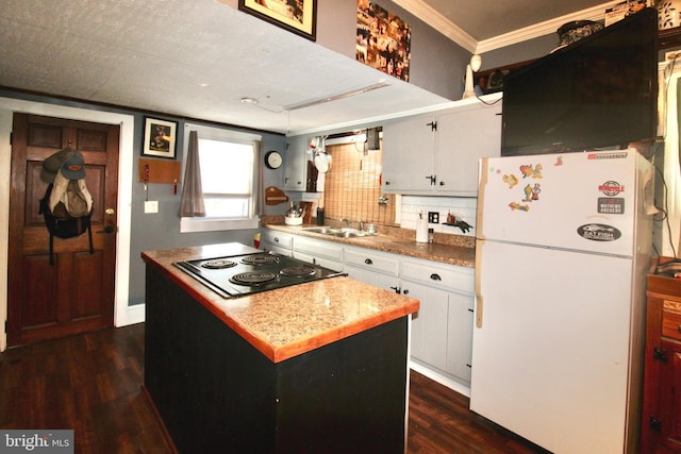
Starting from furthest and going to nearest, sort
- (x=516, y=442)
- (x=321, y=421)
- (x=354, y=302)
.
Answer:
(x=516, y=442) > (x=354, y=302) > (x=321, y=421)

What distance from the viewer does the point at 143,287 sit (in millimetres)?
3461

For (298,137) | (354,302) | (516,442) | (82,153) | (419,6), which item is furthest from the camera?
(298,137)

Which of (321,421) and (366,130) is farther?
(366,130)

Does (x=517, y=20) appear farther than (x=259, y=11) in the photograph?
Yes

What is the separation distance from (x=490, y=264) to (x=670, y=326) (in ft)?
2.64

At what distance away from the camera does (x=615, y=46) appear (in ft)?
5.61

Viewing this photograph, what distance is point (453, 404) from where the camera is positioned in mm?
2232

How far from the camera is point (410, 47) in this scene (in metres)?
2.26

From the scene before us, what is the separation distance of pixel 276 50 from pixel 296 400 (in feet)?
5.67

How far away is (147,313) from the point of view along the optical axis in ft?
7.17

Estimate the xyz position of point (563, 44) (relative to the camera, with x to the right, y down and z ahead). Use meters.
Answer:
(1.44, -1.18, 2.19)

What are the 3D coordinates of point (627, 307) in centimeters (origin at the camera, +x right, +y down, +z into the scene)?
(126, 36, 149)

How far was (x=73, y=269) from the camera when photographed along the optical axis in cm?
310

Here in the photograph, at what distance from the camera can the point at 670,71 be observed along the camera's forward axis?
189cm

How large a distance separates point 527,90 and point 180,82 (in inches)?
92.9

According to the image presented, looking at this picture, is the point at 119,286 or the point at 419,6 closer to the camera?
the point at 419,6

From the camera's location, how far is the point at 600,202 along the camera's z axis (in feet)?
5.06

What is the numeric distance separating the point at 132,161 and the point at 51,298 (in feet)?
4.63

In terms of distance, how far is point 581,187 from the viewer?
5.25 ft

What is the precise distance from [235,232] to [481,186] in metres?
3.01

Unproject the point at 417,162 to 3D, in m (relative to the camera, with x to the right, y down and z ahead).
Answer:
(0.67, -0.57, 2.96)

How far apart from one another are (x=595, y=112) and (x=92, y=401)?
341 centimetres
